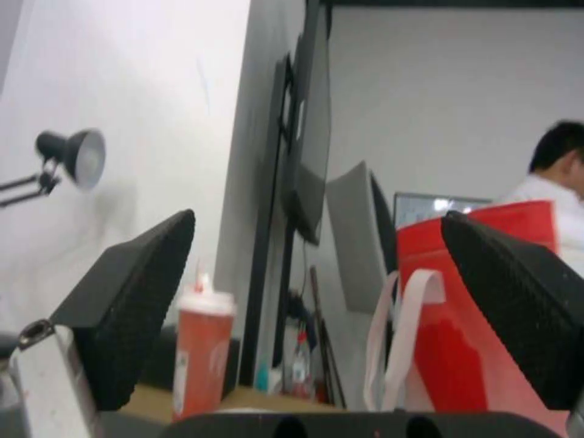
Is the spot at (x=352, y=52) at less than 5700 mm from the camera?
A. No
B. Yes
B
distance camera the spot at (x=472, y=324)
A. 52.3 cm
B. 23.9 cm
B
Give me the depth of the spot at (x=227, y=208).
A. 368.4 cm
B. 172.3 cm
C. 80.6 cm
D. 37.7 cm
C
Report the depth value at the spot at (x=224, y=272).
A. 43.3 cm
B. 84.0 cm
B
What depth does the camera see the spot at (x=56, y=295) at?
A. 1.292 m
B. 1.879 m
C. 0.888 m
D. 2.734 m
C
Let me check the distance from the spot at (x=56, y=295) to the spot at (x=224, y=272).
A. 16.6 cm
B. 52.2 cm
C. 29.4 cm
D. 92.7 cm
B
